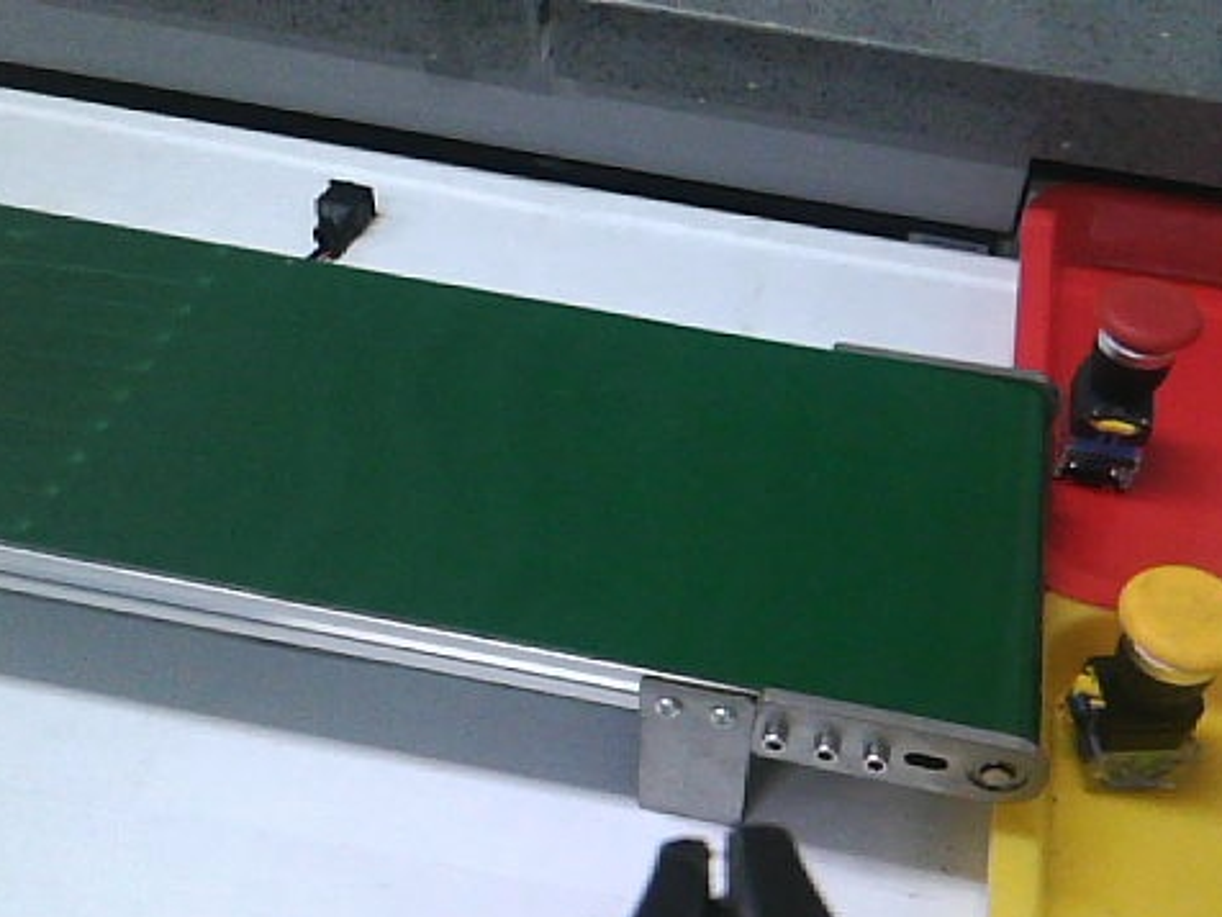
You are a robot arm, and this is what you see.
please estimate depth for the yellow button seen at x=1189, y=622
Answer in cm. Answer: 36.1
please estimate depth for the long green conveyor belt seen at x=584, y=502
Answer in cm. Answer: 39.0
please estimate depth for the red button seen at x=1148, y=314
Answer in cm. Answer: 45.1
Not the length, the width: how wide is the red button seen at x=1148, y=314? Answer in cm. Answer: 3.5
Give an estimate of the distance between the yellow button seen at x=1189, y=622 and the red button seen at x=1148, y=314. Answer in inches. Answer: 5.5
